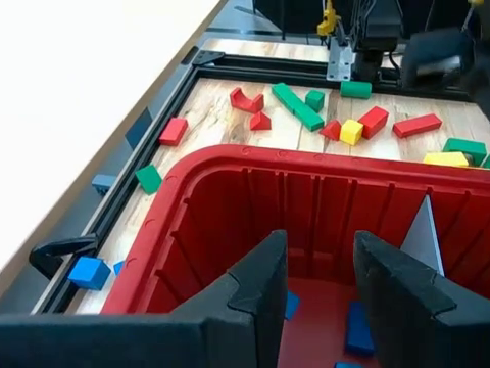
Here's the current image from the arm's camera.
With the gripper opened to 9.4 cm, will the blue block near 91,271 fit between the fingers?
Yes
